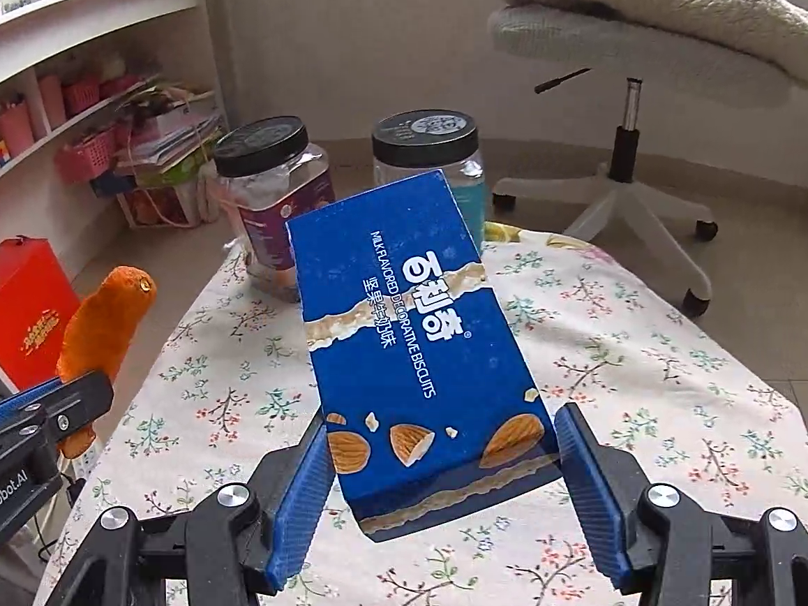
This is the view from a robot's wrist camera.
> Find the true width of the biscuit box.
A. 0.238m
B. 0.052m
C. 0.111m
B. 0.052m
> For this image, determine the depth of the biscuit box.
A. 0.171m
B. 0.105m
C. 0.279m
B. 0.105m
